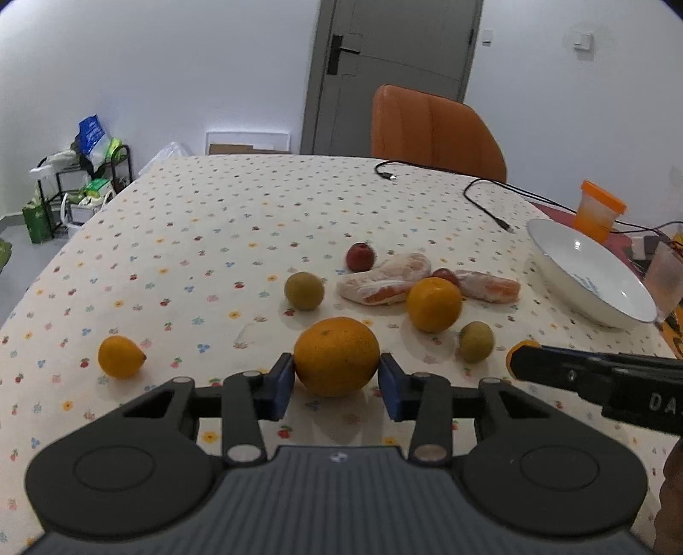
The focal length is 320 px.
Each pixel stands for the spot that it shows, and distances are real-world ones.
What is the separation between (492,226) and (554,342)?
218 millimetres

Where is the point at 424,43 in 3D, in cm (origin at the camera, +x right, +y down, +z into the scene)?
(45.9, -129.4, 129.1)

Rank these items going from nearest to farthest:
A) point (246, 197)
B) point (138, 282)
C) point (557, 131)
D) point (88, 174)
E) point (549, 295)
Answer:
1. point (138, 282)
2. point (549, 295)
3. point (246, 197)
4. point (557, 131)
5. point (88, 174)

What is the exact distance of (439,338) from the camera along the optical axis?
209 mm

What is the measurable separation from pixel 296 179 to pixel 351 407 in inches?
13.12

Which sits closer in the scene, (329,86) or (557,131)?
(557,131)

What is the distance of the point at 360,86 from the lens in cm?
142.1

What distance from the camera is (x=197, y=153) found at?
149.5 cm

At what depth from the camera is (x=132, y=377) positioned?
147 millimetres

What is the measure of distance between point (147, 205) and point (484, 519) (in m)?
0.38

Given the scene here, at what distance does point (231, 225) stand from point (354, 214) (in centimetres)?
13.5

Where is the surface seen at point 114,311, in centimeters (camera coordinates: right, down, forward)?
(-15.6, 1.8, 18.1)

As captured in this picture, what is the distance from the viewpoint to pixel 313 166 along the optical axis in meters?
0.47

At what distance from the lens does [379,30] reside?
1.23 meters

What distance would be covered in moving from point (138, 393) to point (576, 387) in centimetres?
22.0

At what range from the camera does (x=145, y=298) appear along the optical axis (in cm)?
19.8

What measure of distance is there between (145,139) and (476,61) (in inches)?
73.83

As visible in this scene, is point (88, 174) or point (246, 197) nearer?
point (246, 197)

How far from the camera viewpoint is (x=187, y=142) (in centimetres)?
144.6

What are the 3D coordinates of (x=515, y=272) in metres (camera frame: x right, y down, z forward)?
(0.189, -0.014, 0.303)

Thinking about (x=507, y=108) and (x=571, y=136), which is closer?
(x=571, y=136)

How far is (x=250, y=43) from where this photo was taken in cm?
119.6

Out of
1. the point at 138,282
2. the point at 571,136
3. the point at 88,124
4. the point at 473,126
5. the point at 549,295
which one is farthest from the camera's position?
the point at 88,124
